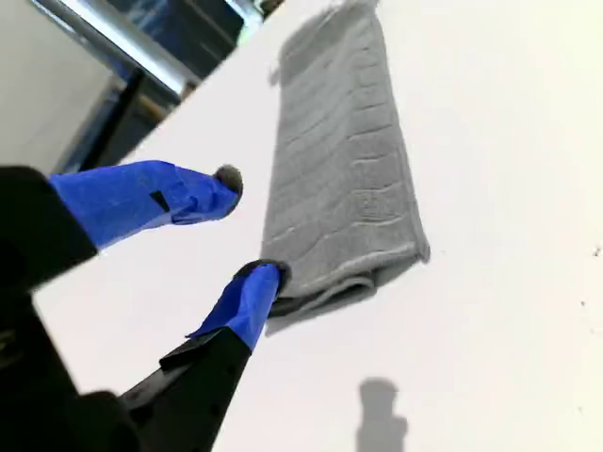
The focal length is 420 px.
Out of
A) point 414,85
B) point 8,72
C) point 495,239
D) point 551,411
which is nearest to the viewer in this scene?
point 551,411

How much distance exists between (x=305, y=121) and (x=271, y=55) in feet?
0.48

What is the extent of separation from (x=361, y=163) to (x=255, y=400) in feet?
0.51

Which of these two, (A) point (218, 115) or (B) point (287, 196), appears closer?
(B) point (287, 196)

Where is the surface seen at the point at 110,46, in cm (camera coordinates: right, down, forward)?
(-89.3, -82.2, 196.6)

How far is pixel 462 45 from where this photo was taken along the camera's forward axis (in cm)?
25.3

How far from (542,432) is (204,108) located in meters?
0.47

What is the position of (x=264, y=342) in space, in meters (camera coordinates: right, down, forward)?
(-0.026, 0.073, 0.266)

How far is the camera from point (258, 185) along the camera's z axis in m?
0.35

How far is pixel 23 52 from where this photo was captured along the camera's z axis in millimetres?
1769

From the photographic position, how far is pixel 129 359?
359mm

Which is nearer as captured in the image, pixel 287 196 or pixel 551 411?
pixel 551 411

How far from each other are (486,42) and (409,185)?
91 mm

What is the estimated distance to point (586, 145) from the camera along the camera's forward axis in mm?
178

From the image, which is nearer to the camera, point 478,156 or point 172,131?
point 478,156

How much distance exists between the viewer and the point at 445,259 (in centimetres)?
20.2

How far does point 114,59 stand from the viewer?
2.01 metres

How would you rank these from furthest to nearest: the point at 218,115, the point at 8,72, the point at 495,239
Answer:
the point at 8,72 → the point at 218,115 → the point at 495,239

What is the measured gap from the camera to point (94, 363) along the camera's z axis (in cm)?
39.6

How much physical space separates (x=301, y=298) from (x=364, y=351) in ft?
0.17

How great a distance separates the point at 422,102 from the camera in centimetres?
26.1

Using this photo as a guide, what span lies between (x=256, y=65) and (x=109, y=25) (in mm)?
1801

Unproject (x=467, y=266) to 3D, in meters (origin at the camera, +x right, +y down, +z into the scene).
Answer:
(0.073, 0.019, 0.192)
